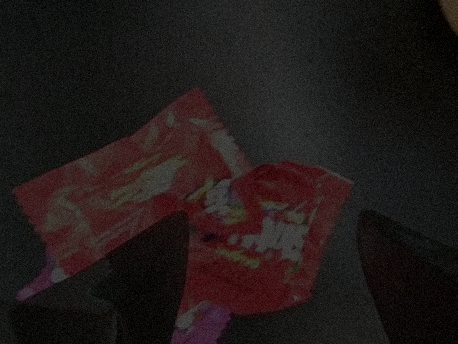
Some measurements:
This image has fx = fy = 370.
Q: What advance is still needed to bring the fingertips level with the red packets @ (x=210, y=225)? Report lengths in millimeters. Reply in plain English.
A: About 28 millimetres, forward only.
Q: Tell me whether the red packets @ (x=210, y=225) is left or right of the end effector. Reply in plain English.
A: I'd say left.
